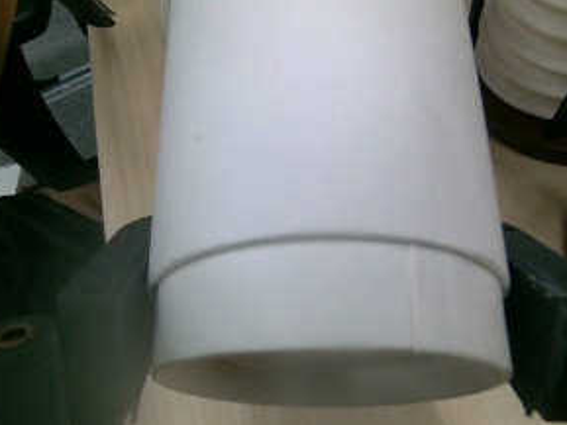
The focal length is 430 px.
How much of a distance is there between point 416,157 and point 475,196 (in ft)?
0.043

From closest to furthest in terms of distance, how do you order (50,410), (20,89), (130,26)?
1. (50,410)
2. (130,26)
3. (20,89)

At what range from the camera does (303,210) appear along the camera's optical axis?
0.052 metres

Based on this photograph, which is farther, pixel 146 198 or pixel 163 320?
pixel 146 198

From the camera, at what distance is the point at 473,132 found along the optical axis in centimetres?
6.7

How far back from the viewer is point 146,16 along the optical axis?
29.0 centimetres

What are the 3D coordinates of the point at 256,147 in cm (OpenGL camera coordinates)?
(-0.4, 0.9, -5.6)

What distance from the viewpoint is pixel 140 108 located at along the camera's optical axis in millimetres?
255

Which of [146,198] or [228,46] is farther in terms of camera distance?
[146,198]

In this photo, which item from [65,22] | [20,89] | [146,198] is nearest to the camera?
[146,198]

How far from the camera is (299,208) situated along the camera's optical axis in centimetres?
5.2

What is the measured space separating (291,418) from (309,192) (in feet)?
0.460

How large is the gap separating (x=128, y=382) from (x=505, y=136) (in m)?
0.184

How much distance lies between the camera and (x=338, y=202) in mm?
52

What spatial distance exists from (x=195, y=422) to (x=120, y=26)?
25.8 cm

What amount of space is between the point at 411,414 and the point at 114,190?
0.598 feet

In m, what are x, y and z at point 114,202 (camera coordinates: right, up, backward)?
(-0.092, 0.005, -0.230)

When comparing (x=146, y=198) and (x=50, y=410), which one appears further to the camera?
(x=146, y=198)

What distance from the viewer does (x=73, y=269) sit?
27.5 cm

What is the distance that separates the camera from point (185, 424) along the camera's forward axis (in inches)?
6.83

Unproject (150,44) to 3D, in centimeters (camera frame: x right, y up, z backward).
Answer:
(-8.7, 11.0, -27.7)

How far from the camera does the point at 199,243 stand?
0.184 ft

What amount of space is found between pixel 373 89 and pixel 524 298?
0.144 feet
